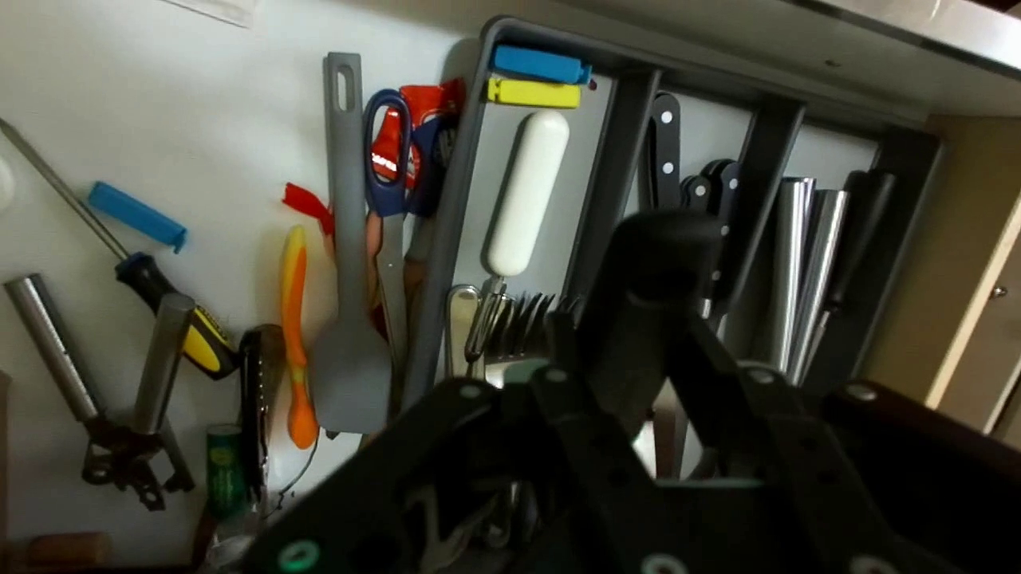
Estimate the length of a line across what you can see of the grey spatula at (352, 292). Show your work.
True span ≈ 25.6 cm
Edges: (348, 431), (359, 56)
Span in the image = √((359 − 348)² + (431 − 56)²) = 375 px
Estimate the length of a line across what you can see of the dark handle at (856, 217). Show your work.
True span ≈ 8.9 cm
Edges: (830, 284), (875, 170)
Span in the image = √((875 − 830)² + (284 − 170)²) = 123 px
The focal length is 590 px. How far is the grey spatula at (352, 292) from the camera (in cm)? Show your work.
Distance = focal length × true span / span in the image = 590 × 25.6 / 375 = 40.3 cm
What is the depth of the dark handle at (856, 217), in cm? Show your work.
Distance = focal length × true span / span in the image = 590 × 8.9 / 123 = 42.7 cm
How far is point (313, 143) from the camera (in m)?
0.38
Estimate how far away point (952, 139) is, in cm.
41.6
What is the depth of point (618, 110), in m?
0.39
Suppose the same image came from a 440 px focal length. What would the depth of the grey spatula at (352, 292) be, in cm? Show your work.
Distance = focal length × true span / span in the image = 440 × 25.6 / 375 = 30.0 cm
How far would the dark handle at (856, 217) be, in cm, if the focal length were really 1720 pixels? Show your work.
Distance = focal length × true span / span in the image = 1720 × 8.9 / 123 = 124.5 cm
